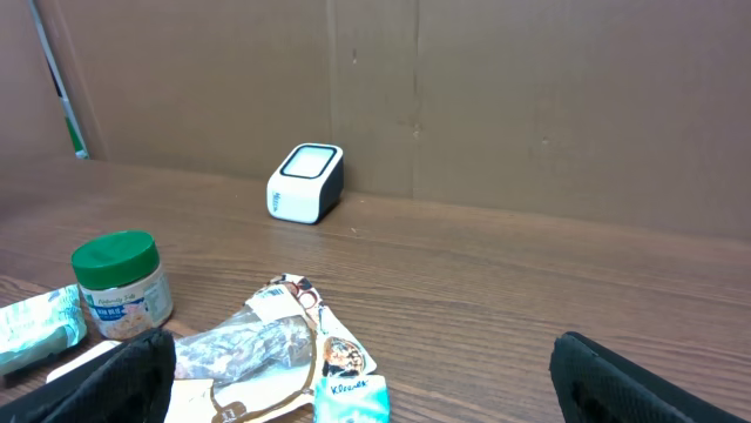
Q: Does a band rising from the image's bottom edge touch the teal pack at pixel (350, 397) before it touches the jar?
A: Yes.
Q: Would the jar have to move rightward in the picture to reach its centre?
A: Yes.
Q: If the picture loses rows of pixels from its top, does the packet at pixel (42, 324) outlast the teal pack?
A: No.
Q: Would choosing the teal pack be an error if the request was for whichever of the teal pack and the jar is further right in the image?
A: No.
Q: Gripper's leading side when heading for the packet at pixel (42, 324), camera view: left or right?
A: Left.
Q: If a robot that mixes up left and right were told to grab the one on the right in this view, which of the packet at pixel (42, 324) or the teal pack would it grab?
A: The packet.
